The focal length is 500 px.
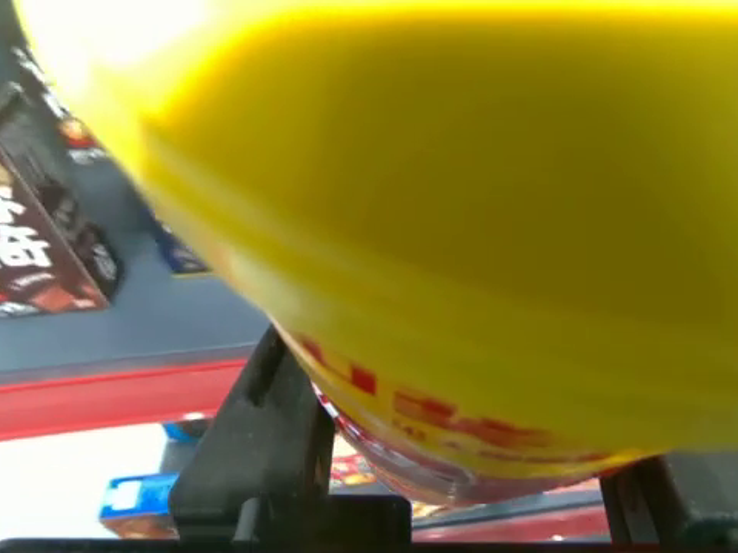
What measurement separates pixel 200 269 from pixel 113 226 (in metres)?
0.104

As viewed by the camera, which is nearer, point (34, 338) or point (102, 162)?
point (34, 338)

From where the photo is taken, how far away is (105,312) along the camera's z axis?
0.356m

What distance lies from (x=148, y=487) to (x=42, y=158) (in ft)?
1.397

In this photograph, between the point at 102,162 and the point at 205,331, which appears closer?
the point at 205,331

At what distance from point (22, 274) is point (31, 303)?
0.028 m

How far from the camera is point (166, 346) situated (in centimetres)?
33.0

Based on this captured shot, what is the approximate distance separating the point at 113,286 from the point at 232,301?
0.281 ft

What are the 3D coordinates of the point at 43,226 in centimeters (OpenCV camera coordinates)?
(-18.6, -2.9, 30.7)

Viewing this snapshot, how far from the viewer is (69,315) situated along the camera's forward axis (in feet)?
1.170

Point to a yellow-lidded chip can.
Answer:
(538,231)

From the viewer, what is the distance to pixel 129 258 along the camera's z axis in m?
0.391

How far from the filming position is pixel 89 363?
329 millimetres

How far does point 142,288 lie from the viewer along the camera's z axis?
369 mm

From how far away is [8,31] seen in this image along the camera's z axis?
399 mm

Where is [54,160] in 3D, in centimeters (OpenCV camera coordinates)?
(-18.2, -6.8, 31.0)

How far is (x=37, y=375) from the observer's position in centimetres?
32.7
